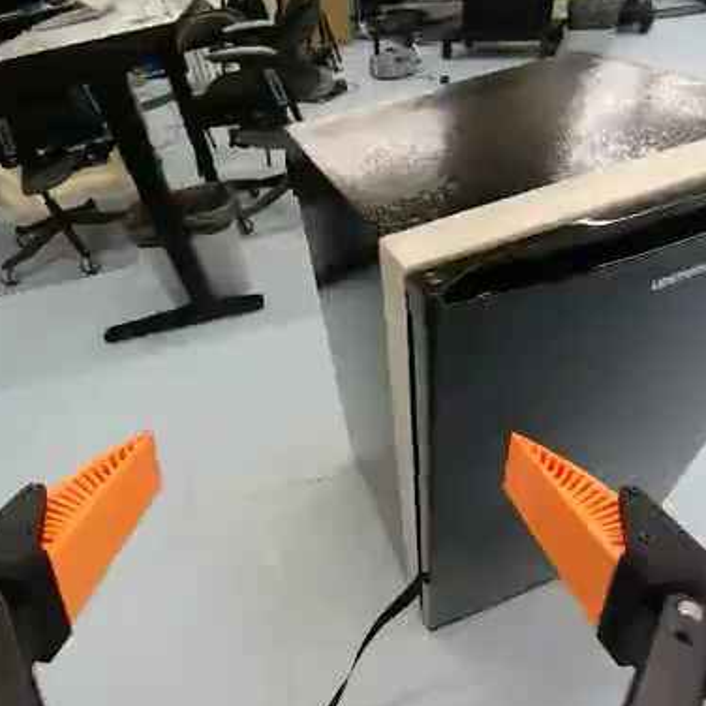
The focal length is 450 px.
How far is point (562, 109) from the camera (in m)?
0.502
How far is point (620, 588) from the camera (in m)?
0.112
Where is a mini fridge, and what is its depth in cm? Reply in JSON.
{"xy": [569, 248], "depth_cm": 33.8}
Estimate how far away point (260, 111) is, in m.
1.593
